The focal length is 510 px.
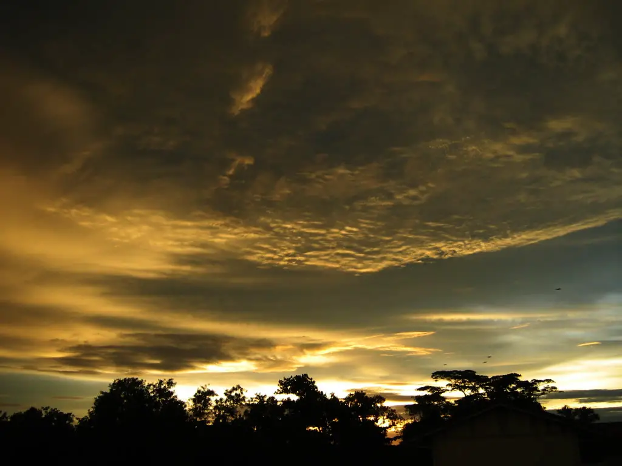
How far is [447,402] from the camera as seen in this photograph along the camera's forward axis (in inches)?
2169

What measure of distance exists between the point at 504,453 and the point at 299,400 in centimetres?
3003

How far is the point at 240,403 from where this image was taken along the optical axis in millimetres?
54219

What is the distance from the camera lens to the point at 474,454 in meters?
22.1

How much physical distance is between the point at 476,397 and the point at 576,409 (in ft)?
63.5

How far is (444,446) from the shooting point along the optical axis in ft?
73.7

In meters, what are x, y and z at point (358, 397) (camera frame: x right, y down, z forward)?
(4.94, 17.01, 52.56)

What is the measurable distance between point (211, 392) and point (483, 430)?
131 ft

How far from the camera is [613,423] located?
90.4 feet

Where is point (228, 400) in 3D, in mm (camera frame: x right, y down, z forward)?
(-8926, 18215, 55062)

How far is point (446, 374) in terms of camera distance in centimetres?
5659

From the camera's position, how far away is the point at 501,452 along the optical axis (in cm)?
2203

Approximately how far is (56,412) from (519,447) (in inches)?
1812

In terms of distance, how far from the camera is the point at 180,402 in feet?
170

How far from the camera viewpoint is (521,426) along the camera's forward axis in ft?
73.1

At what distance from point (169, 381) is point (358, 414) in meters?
19.9

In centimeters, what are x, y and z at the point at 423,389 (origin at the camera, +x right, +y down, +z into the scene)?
(1230, 1714, 5541)

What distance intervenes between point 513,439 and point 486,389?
37.0 m
